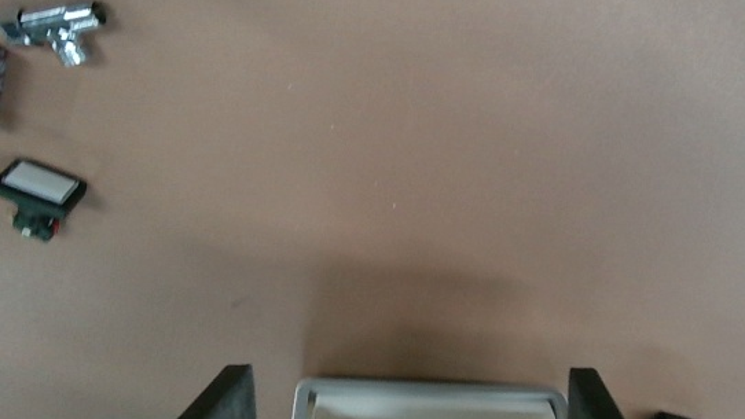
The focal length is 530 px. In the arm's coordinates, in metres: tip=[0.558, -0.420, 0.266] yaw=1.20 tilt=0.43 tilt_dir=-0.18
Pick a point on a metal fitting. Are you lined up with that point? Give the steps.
Metal fitting: at (57, 25)
Where the gripper would land: (397, 102)
Offset right in the picture ≈ -0.213 m
Offset up in the picture ≈ 0.067 m
Picture right, in the arm's axes = (cos(yaw), sin(yaw)) = (cos(1.20), sin(1.20)) = (0.362, 0.932)
Picture up, in the arm's axes = (-sin(yaw), cos(yaw)) = (-0.932, 0.362)
Move = offset right · picture right + offset up · picture up = -0.213 · (0.362, 0.932) + 0.067 · (-0.932, 0.362) = (-0.140, -0.174) m
Target = tip + move = (0.558, -0.420) + (-0.140, -0.174) = (0.418, -0.594) m
Length of the move = √((-0.140)² + (-0.174)²) = 0.223 m
Lined up (within 0.02 m)? 0.223 ≥ 0.02, so no
